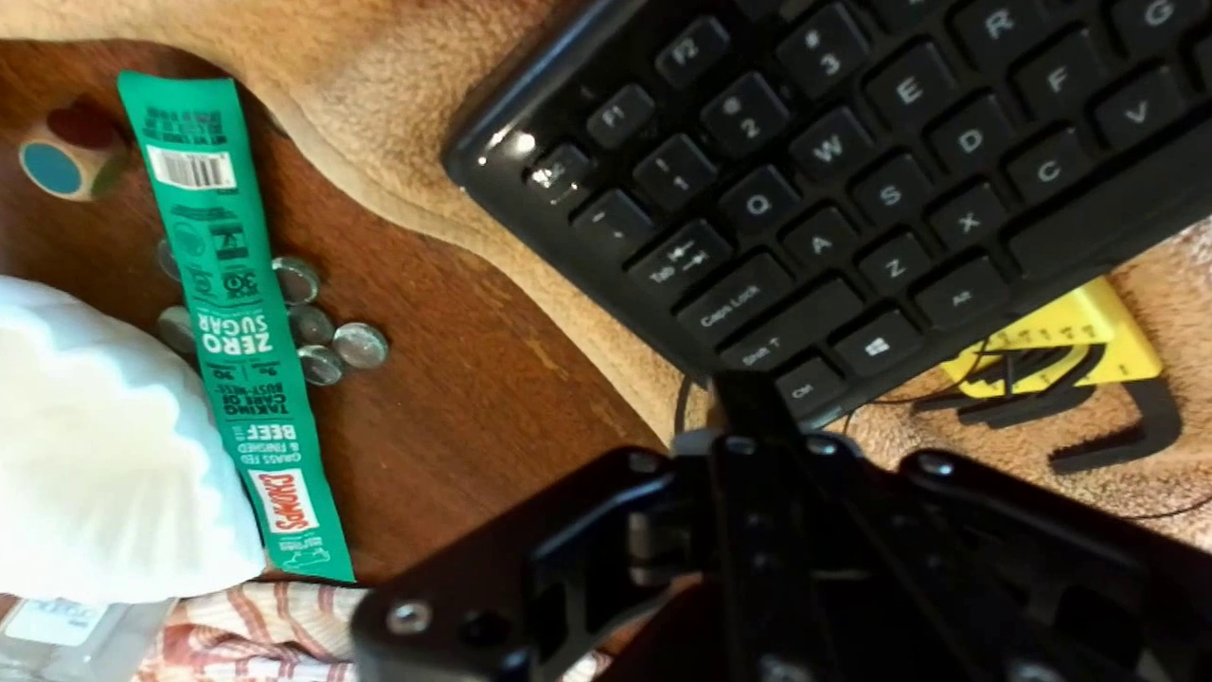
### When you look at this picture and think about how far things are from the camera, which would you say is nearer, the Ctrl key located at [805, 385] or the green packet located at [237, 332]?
the Ctrl key

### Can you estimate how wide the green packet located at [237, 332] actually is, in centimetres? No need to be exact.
3 cm

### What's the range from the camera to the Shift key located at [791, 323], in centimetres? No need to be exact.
18 cm

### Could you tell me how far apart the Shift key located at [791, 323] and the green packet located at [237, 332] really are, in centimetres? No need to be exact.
18 cm

